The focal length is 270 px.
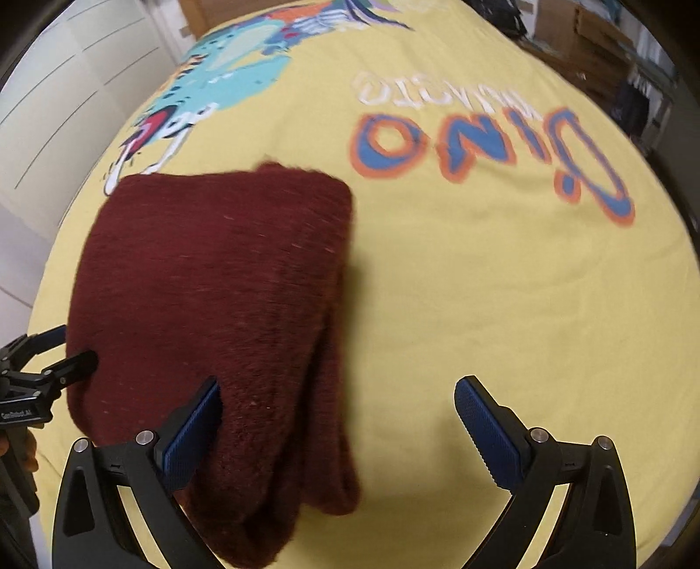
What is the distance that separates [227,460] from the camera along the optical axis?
87 mm

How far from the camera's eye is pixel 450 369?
155mm

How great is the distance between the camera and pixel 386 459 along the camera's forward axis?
5.56 inches

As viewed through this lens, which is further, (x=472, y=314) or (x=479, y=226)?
(x=479, y=226)

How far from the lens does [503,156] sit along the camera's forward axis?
20.5 centimetres

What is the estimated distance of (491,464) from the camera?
6.9 cm

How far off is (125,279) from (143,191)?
83 mm

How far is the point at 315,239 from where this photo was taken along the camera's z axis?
0.130m

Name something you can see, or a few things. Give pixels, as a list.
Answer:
- white cupboard doors [57,110]

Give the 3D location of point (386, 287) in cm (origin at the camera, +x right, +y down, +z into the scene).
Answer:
(2.8, -0.9, 18.1)

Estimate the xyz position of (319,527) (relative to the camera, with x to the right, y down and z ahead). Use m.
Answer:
(-0.016, 0.144, 0.127)

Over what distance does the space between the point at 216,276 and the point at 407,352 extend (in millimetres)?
118

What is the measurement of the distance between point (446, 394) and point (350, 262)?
11.1cm

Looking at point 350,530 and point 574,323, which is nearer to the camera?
point 350,530

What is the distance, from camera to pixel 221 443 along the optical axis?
90 mm

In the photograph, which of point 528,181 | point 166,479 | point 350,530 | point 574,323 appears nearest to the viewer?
point 166,479

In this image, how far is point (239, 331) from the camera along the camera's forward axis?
0.112 meters

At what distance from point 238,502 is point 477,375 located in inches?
5.85
